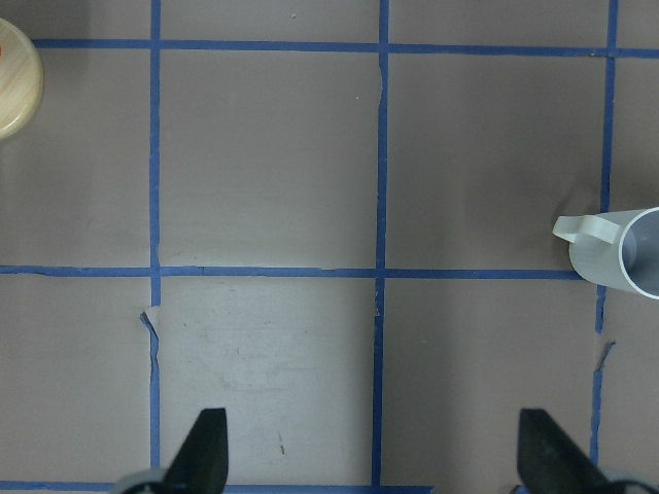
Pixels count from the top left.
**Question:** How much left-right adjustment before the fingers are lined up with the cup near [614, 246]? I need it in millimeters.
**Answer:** 235 millimeters to the right, roughly.

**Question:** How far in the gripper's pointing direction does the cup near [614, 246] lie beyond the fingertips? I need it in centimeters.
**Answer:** About 26.9 centimeters along the axis.

